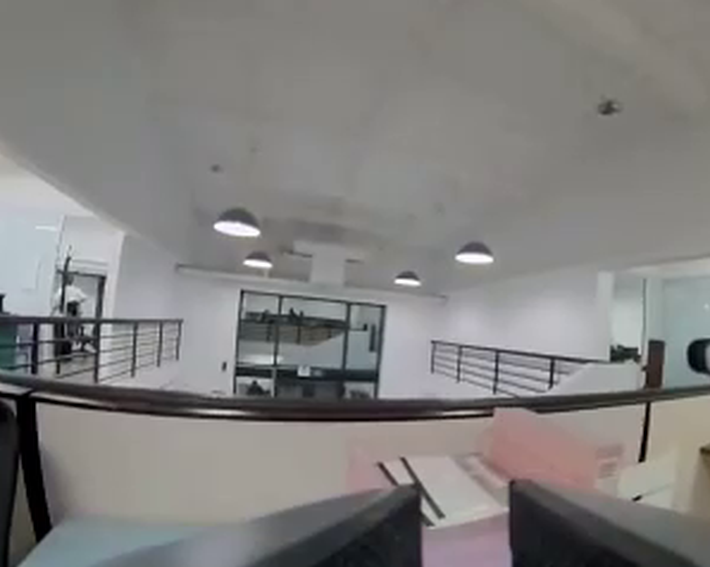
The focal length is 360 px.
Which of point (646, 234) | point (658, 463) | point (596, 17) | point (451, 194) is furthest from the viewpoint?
point (451, 194)

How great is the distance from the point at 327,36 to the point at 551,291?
14.429 feet

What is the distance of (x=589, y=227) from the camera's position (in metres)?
3.828

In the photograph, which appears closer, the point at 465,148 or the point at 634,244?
the point at 634,244

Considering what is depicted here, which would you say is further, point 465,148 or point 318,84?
point 465,148

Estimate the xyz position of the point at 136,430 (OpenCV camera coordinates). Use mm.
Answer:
(-464, 288, 694)

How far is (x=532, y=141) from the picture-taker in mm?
3666

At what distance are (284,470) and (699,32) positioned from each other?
3.647 m

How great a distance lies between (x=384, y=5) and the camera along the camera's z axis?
2.452 m

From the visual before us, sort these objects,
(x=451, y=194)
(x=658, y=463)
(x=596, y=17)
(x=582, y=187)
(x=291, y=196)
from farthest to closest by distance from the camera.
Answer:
(x=291, y=196), (x=451, y=194), (x=582, y=187), (x=596, y=17), (x=658, y=463)

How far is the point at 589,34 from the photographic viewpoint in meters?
2.112

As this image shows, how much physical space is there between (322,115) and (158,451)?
394.8cm

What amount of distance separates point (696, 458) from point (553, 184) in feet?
14.125

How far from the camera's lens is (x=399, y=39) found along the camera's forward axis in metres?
2.751

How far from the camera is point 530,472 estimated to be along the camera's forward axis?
42.4 centimetres

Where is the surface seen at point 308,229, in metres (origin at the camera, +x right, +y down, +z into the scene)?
(-0.906, -1.031, 7.074)

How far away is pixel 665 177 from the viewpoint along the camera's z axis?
2.839m

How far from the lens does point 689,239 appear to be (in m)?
2.540

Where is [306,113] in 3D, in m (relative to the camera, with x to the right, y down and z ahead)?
(-0.601, -1.901, 3.962)

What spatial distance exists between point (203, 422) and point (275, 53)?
3.397 meters

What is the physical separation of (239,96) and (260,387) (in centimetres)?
539.0

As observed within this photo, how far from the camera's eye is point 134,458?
0.686 metres
